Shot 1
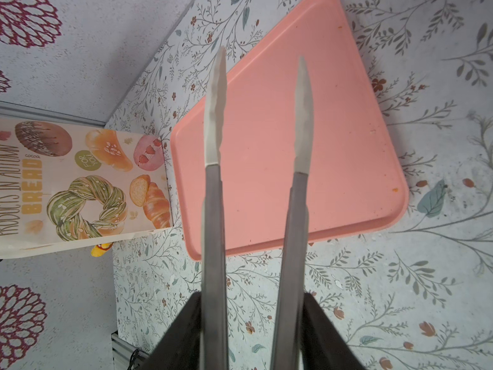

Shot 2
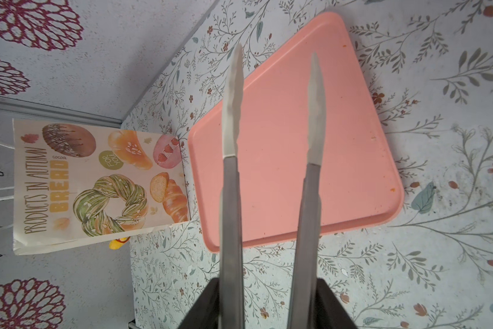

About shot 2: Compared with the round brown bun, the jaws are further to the right in the image.
